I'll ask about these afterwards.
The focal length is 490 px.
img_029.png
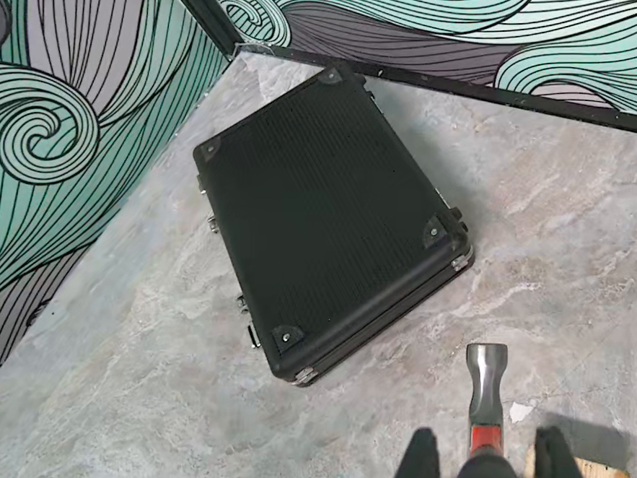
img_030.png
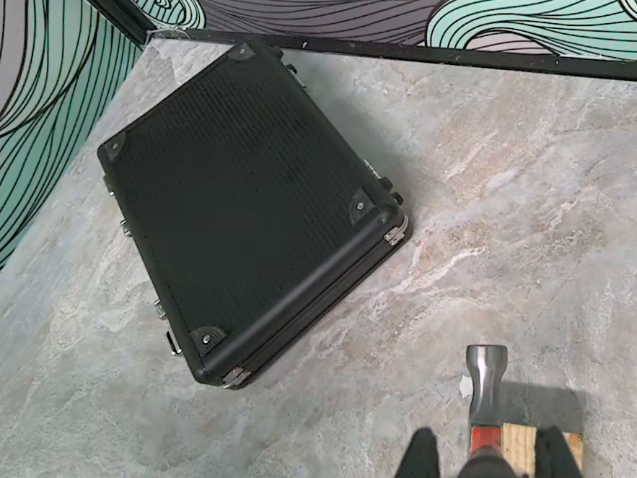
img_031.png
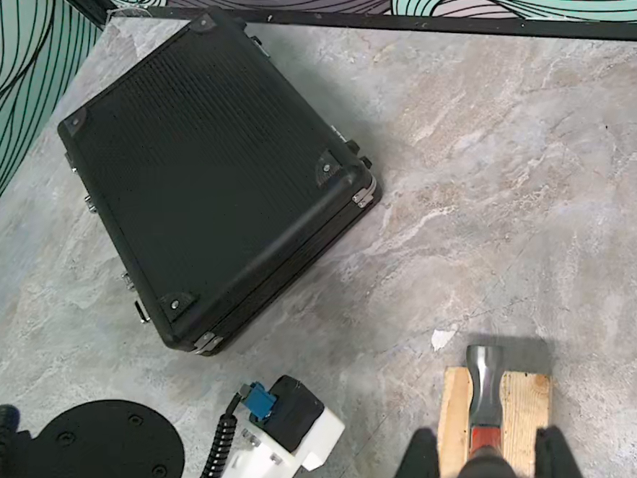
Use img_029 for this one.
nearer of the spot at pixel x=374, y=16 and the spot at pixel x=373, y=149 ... The spot at pixel x=373, y=149
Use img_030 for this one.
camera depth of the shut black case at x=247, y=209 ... 49.9 centimeters
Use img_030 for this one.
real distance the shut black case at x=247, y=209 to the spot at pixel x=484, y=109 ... 25.6 centimeters
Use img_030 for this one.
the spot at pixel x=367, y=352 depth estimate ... 45.4 centimeters
